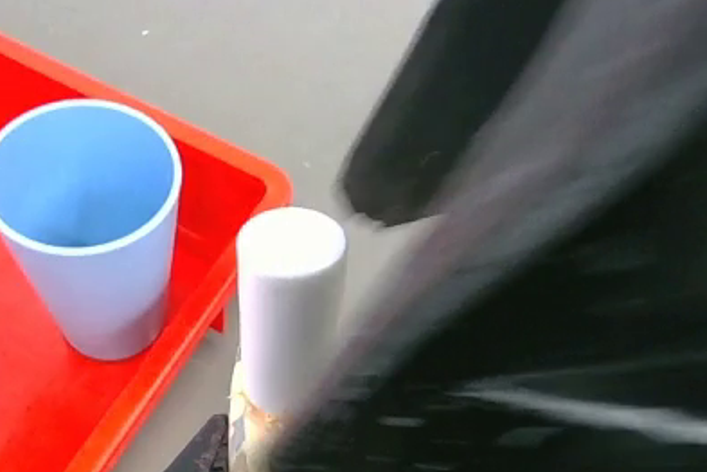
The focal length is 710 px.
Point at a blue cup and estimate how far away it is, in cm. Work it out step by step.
Position in the image: (81, 179)
Edges: (34, 108), (165, 311)
Span in the image = √((165 − 34)² + (311 − 108)²) = 242 px
Actual span ≈ 12.0 cm
Distance = focal length × actual span / span in the image = 710 × 12.0 / 242 = 35.2 cm
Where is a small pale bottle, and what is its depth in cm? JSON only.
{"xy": [288, 249], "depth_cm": 9.4}
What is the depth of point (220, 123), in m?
0.51
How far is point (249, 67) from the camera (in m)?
0.54
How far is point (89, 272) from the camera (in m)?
0.30
